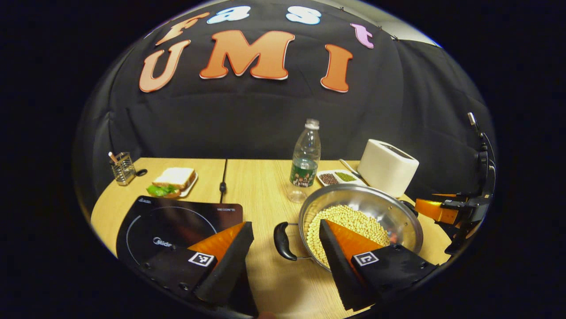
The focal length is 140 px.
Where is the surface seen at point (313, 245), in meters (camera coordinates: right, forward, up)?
(0.055, 0.206, -0.170)

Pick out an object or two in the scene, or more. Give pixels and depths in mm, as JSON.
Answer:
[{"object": "induction cooktop", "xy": [176, 219], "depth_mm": 189}, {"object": "counter", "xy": [261, 185], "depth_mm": 425}, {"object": "pot", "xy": [380, 208], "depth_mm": 283}]

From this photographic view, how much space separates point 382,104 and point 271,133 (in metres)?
0.662

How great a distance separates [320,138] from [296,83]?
0.312 m

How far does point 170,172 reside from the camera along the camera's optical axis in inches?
13.47

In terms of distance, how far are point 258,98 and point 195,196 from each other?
470 mm

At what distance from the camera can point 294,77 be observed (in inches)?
19.68

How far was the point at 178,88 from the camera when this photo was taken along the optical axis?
0.402 metres

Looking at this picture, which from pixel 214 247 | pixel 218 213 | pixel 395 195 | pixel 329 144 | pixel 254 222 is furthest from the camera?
pixel 329 144

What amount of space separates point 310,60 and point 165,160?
0.823m

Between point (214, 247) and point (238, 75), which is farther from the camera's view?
point (238, 75)

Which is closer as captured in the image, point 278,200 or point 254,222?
point 254,222

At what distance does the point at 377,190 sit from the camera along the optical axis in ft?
0.995

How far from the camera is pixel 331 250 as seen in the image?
0.091 meters

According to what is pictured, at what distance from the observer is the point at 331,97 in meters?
0.569

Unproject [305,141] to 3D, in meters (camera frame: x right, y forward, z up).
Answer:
(0.050, 0.301, 0.047)

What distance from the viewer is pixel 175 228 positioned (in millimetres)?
168

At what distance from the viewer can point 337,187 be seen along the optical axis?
31.1 centimetres
